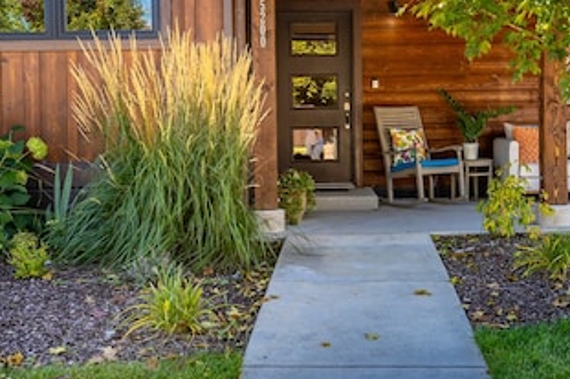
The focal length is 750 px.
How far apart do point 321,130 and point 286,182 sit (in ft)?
4.62

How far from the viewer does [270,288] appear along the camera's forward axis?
4402 millimetres

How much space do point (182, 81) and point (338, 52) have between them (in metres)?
3.32

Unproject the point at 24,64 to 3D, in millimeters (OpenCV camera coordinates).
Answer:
(-2048, -991, 5992)

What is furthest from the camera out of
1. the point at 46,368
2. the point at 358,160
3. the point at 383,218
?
the point at 358,160

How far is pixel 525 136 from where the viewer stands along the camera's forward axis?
7517 mm

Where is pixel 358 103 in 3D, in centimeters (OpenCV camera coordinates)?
(77, -90, 775)

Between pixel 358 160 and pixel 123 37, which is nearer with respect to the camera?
pixel 123 37

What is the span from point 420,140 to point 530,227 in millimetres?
2732

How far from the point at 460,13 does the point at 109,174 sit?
2.39 meters

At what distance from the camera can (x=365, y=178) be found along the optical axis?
8.11 meters

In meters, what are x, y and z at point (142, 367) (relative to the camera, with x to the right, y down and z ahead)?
(-0.59, 0.74, 3.26)

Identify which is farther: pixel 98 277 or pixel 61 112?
pixel 61 112

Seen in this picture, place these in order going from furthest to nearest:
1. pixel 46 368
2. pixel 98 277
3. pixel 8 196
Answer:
pixel 8 196 > pixel 98 277 > pixel 46 368

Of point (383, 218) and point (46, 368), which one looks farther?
point (383, 218)

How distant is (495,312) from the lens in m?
3.92

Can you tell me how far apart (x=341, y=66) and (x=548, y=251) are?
372cm

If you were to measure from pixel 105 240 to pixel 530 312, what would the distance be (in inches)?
100

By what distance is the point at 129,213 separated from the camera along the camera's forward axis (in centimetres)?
464

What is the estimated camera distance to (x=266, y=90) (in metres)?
5.87

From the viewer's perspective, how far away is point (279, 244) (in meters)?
5.58

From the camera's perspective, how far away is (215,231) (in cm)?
464

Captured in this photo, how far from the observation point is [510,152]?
732 cm
